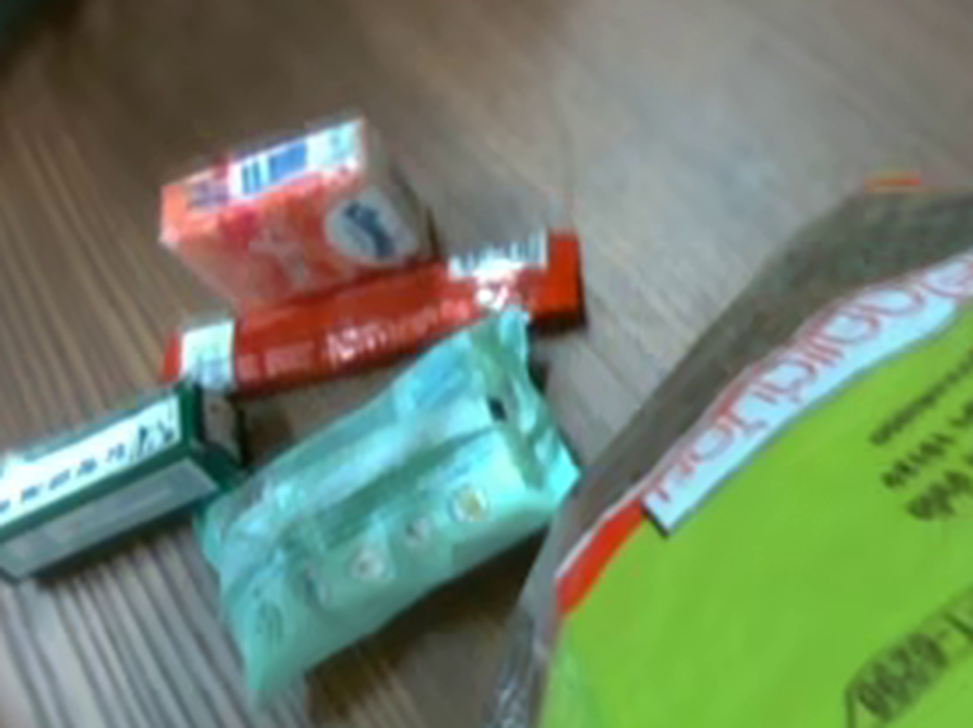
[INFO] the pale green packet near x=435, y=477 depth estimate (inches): 13.0
